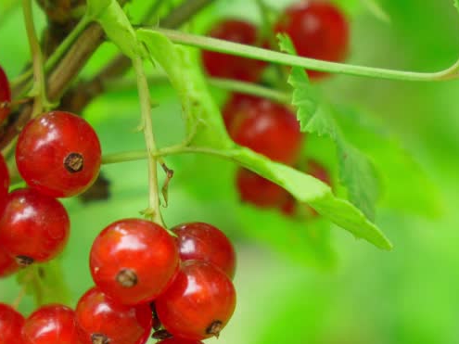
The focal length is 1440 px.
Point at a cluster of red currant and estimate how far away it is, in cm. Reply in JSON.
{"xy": [38, 232], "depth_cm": 15.6}
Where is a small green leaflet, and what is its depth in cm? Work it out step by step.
Pixel: (227, 148)
Endpoints: (137, 34), (387, 248)
Span in pixels = sqrt((387 - 137)^2 + (248 - 34)^2) = 329 px
Actual span ≈ 3.2 cm
Depth = focal length * actual span / span in pixels = 1440 * 3.2 / 329 = 14.0 cm
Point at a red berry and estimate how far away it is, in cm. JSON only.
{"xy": [133, 261], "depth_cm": 14.5}
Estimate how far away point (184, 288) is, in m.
0.15
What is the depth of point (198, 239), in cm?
16.0
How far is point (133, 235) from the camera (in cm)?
14.5
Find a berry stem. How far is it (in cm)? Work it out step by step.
Pixel: (303, 60)
Endpoints: (146, 28), (458, 75)
Span in pixels = sqrt((458 - 146)^2 + (75 - 28)^2) = 316 px
Actual span ≈ 3.2 cm
Depth = focal length * actual span / span in pixels = 1440 * 3.2 / 316 = 14.6 cm
